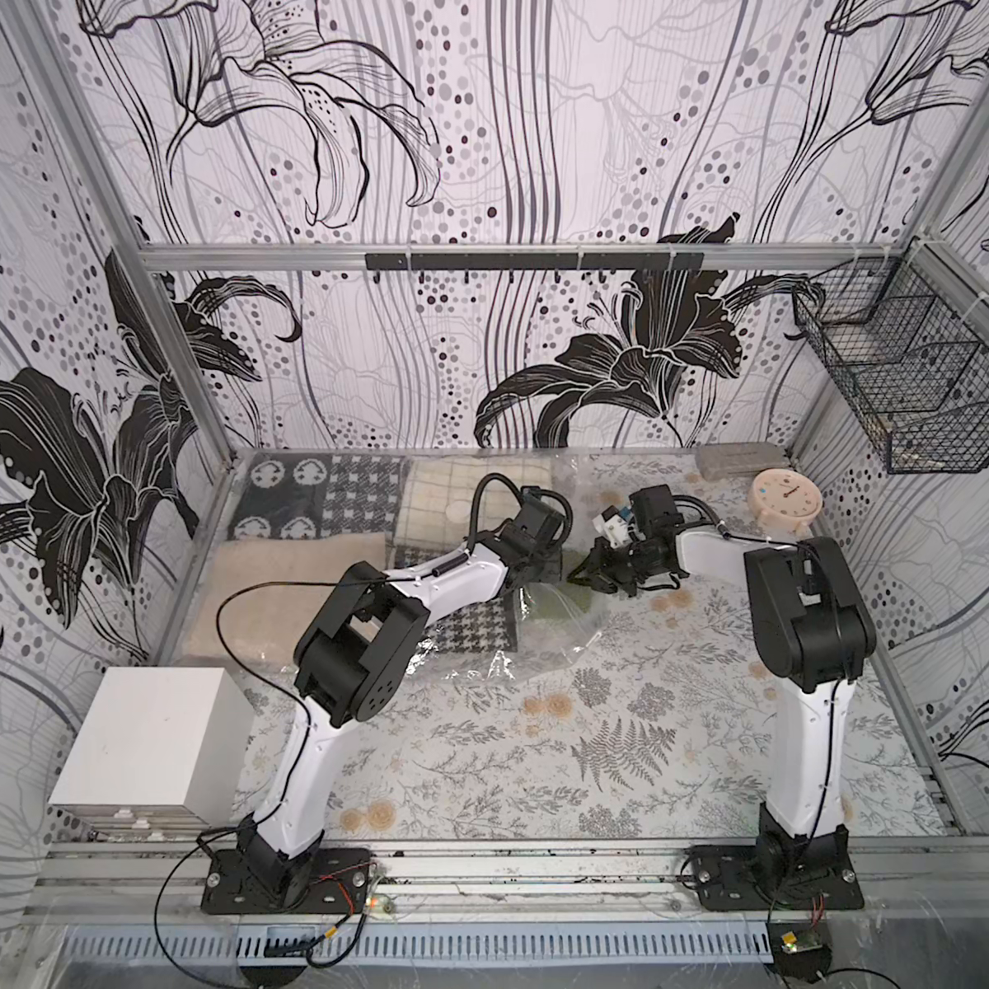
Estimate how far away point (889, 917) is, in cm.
72.1
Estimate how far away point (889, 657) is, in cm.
99.4
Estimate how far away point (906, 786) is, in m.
0.82
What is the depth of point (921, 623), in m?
0.94
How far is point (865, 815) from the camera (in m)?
0.80
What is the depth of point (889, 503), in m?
1.01
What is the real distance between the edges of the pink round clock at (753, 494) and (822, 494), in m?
0.13
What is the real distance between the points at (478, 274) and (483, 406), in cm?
28.3
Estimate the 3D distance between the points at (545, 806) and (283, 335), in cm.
86.7
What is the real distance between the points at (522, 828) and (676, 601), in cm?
43.9
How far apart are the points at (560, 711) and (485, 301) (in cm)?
67.4
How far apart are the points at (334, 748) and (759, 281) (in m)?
0.95
